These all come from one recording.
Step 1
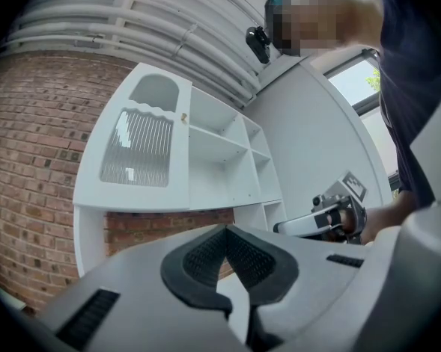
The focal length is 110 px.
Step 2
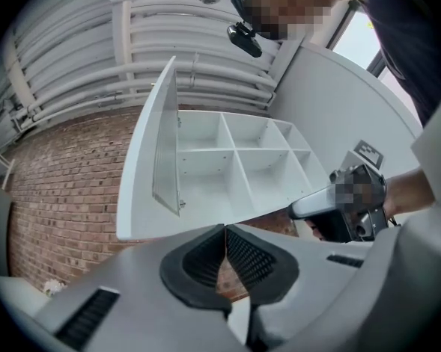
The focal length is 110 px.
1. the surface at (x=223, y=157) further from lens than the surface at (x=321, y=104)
No
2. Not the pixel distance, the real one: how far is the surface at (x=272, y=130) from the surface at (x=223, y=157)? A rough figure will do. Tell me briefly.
They're about 0.51 metres apart.
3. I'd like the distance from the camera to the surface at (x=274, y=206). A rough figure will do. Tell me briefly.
0.72 metres, roughly.
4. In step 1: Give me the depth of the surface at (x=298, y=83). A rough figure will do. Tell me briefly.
It's roughly 0.93 metres from the lens.
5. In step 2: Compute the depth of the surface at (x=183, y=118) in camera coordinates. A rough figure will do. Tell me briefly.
Roughly 0.64 metres from the viewpoint.
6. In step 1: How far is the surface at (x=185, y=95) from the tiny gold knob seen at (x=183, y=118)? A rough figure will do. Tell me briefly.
0.16 metres
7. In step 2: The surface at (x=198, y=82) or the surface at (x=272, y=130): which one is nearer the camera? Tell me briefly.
The surface at (x=272, y=130) is closer to the camera.
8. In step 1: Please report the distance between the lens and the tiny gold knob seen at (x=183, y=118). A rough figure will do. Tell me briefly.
That's 0.40 metres.
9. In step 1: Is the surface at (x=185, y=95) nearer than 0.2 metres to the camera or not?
No
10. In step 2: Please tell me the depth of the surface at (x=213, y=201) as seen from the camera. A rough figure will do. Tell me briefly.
0.64 metres.
